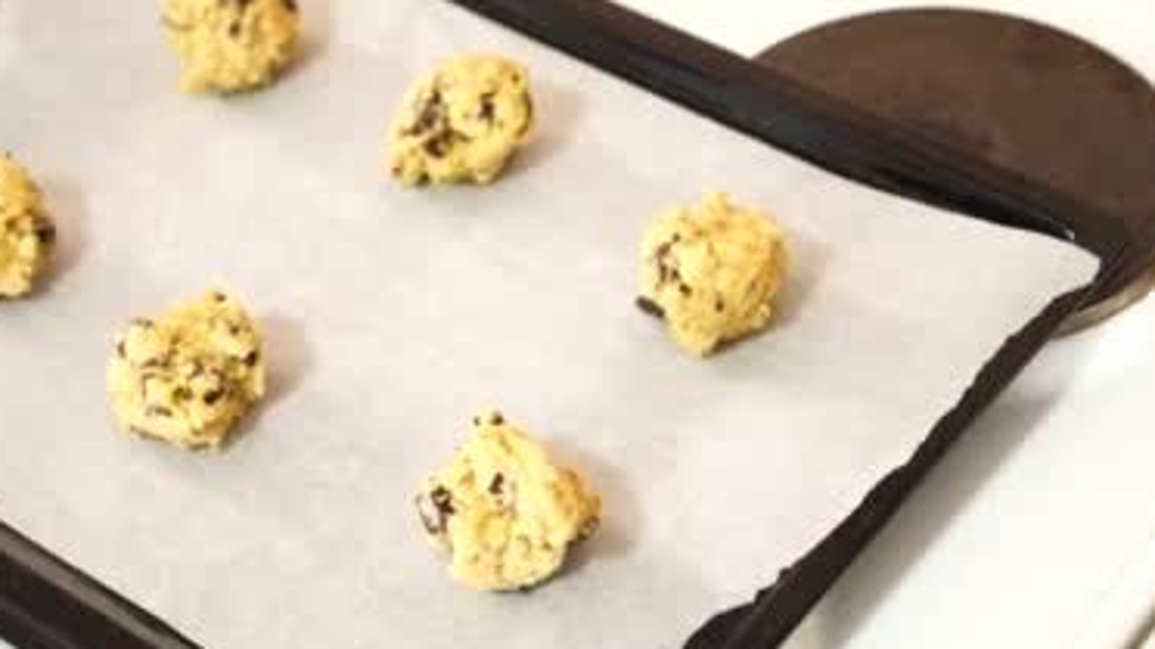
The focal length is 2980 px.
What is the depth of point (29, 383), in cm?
108.7
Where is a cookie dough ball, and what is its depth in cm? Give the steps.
Position in the image: (504, 507)
Edge pixels: (430, 476), (575, 541)
Apparent size = √((575 − 430)² + (541 − 476)²) = 159 px
Real size ≈ 5.3 cm
Distance = focal length × real size ÷ apparent size = 2980 × 5.3 ÷ 159 = 99.3 cm
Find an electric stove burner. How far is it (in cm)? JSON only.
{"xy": [1026, 119], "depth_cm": 115.1}
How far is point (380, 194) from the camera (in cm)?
114.3
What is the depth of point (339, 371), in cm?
108.3
